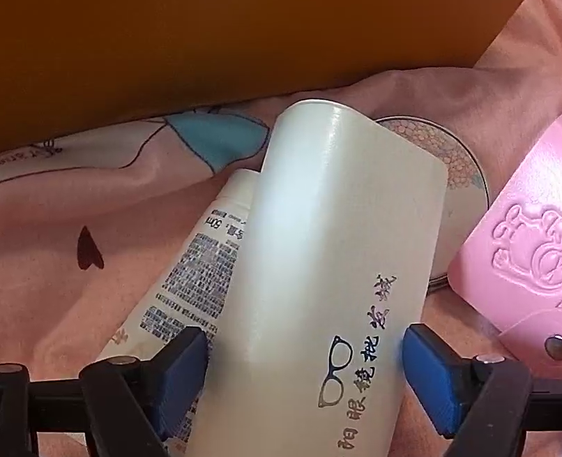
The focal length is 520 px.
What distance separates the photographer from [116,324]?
16.8cm

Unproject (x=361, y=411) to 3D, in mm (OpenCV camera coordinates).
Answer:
(22, 50, 135)

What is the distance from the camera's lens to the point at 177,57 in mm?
159

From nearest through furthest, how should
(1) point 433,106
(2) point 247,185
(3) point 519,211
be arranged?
1. (3) point 519,211
2. (2) point 247,185
3. (1) point 433,106

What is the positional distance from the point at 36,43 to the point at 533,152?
0.510ft

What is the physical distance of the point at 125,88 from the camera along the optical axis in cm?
16.1

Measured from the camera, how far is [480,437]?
72 mm

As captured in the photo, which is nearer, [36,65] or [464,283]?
[36,65]

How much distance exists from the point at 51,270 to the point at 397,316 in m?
0.115

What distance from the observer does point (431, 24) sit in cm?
19.8

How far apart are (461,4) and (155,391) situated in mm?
185

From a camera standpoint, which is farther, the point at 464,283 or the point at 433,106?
the point at 433,106

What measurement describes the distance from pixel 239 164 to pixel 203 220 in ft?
0.083

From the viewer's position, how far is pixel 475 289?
17.4cm

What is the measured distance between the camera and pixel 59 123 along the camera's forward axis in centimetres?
16.1

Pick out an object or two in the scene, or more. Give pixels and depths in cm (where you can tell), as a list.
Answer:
- white glasses case [340, 248]
- round compact [453, 165]
- printed tube [195, 264]: 16.9 cm

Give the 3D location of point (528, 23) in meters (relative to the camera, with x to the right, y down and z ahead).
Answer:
(0.137, -0.115, 0.252)

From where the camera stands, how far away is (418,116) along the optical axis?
0.209 meters
